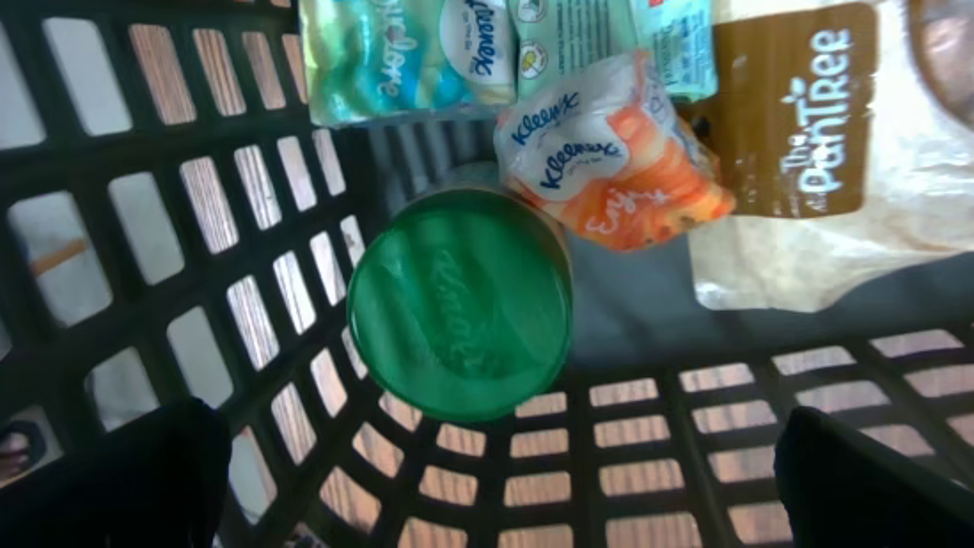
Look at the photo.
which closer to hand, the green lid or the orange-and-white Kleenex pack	The green lid.
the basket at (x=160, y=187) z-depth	14.2 centimetres.
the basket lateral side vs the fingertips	Left.
